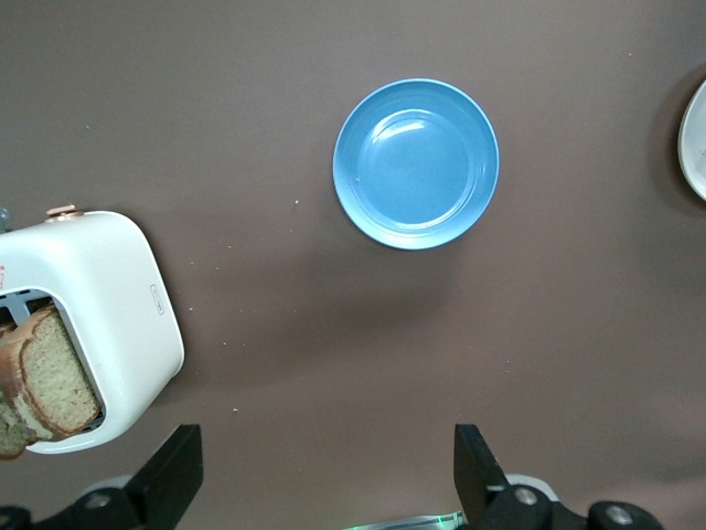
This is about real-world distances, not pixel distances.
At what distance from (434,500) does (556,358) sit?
289 mm

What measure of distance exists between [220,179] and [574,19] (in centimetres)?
46.0

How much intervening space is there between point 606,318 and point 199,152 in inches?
22.96

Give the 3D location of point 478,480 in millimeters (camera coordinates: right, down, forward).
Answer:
(33, 58, 117)

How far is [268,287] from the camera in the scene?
560 millimetres

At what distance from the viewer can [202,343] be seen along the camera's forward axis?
575 millimetres

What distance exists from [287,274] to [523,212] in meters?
0.316

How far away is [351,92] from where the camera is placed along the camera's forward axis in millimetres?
505

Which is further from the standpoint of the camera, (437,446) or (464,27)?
(437,446)

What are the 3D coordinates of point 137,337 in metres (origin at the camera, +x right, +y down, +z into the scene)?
(-0.233, 0.072, 0.451)

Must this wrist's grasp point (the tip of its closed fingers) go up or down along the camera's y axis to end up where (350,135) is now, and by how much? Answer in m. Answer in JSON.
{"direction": "up", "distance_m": 0.220}

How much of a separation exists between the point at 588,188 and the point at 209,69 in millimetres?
489

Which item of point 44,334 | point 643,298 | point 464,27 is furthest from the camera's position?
point 643,298

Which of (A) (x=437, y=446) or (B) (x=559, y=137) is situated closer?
(B) (x=559, y=137)

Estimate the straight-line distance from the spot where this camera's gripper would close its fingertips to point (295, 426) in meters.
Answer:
0.485

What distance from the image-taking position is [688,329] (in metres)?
0.603

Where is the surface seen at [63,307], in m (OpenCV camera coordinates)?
(-0.268, 0.034, 0.386)

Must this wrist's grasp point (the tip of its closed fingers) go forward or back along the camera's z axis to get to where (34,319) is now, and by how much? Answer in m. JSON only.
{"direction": "forward", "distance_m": 0.208}

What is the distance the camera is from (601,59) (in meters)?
0.508

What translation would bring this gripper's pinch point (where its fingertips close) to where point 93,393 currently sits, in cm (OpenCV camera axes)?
(-24.7, 5.8, 24.9)

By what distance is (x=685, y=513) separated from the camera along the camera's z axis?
68.3 cm

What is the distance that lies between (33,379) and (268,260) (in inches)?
10.77

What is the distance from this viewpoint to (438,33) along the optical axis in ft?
1.617

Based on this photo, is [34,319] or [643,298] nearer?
[34,319]

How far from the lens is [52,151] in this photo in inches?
19.88

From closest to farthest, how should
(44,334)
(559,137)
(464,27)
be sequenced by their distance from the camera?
(44,334) < (464,27) < (559,137)

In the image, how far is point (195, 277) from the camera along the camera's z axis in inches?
21.72
